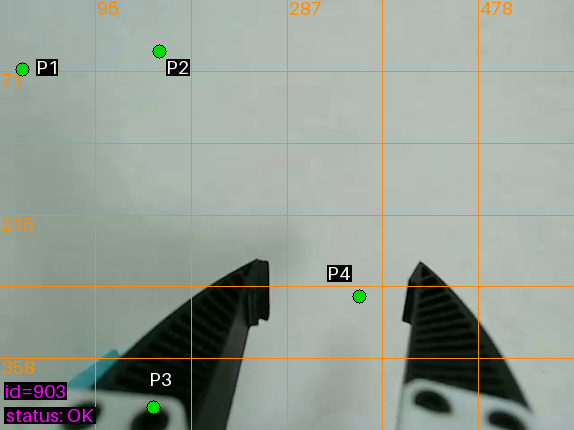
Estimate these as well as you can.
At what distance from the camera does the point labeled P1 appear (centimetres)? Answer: ~19.8 cm
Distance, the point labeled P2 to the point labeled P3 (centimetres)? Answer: ~16.2 cm
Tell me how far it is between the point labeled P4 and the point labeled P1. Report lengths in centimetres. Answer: ~19.5 cm
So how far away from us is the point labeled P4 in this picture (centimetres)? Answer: ~18.2 cm
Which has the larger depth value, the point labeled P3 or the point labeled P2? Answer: The point labeled P2
